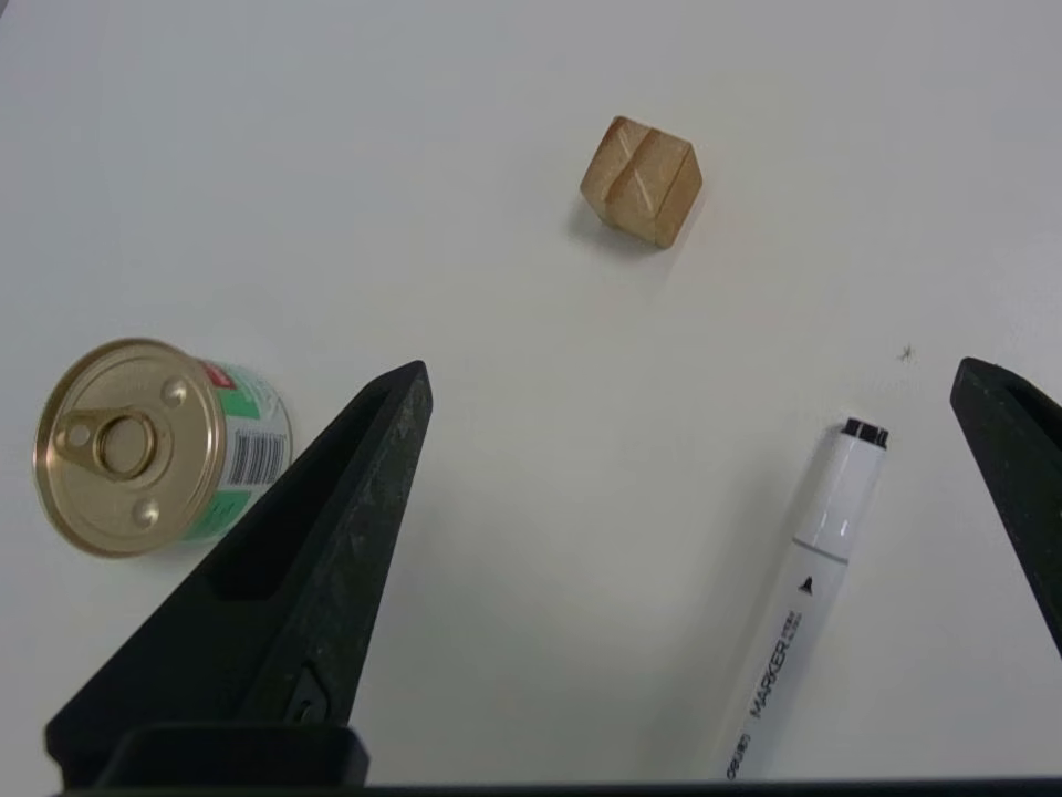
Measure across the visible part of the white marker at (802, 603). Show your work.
Actual size ≈ 1.5 cm
Opposite edges: (773, 592), (828, 613)
Apparent size = √((828 − 773)² + (613 − 592)²) = 59 px
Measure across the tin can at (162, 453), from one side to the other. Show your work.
Actual size ≈ 6.4 cm
Opposite edges: (137, 338), (181, 539)
Apparent size = √((181 − 137)² + (539 − 338)²) = 206 px
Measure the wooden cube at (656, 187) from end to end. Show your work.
Actual size ≈ 3.2 cm
Opposite edges: (593, 158), (692, 203)
Apparent size = √((692 − 593)² + (203 − 158)²) = 109 px
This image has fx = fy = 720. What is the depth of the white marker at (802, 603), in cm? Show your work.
Depth = focal length × actual size / apparent size = 720 × 1.5 / 59 = 18.3 cm
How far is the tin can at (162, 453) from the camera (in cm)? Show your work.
Depth = focal length × actual size / apparent size = 720 × 6.4 / 206 = 22.4 cm
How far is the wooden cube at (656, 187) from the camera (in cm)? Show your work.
Depth = focal length × actual size / apparent size = 720 × 3.2 / 109 = 21.1 cm
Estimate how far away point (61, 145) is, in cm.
28.9
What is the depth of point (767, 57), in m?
0.23
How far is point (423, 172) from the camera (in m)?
0.25
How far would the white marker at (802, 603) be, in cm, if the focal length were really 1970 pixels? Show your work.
Depth = focal length × actual size / apparent size = 1970 × 1.5 / 59 = 50.1 cm
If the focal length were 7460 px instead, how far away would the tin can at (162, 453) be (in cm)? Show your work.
Depth = focal length × actual size / apparent size = 7460 × 6.4 / 206 = 231.8 cm
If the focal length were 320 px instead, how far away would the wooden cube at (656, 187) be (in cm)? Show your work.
Depth = focal length × actual size / apparent size = 320 × 3.2 / 109 = 9.4 cm
